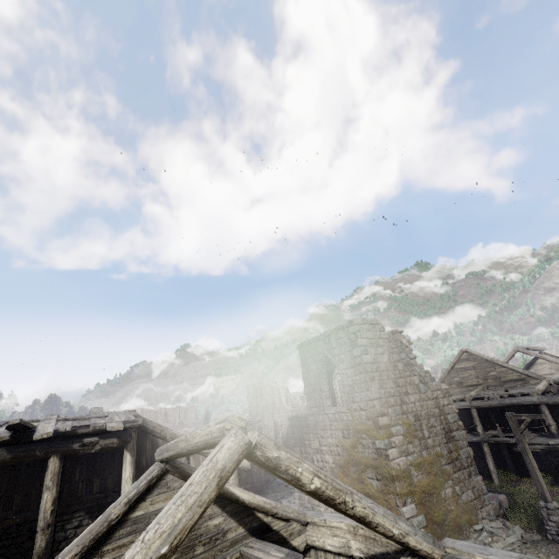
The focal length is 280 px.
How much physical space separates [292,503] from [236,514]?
56.7 ft

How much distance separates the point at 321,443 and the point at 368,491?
3667 mm

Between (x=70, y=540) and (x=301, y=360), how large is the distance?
524 inches

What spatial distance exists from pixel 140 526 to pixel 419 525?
36.7ft

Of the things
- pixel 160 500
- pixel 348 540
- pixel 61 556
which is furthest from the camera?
pixel 348 540

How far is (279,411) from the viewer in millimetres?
43969

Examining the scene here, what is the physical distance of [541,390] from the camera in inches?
706

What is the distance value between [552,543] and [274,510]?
1246 centimetres

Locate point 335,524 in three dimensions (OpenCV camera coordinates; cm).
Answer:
(163, 707, 806)

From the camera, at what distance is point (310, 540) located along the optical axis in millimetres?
8664

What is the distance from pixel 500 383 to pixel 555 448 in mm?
5317

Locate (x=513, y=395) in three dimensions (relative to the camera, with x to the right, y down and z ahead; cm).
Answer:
(1699, 842, 2033)

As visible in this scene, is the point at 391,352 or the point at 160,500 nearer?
the point at 160,500

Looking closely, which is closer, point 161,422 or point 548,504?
point 548,504

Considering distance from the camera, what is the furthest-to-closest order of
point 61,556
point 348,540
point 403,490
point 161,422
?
point 161,422, point 403,490, point 348,540, point 61,556

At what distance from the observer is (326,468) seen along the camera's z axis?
1587 cm

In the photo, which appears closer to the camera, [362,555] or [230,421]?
[230,421]

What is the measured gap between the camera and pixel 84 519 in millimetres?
10648

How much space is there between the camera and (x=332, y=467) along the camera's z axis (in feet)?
50.6

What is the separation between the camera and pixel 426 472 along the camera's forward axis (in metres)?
12.9

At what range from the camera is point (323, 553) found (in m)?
8.41

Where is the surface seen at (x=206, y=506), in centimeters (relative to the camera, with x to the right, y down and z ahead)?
(-94, 293, 362)

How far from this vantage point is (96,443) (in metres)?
10.1
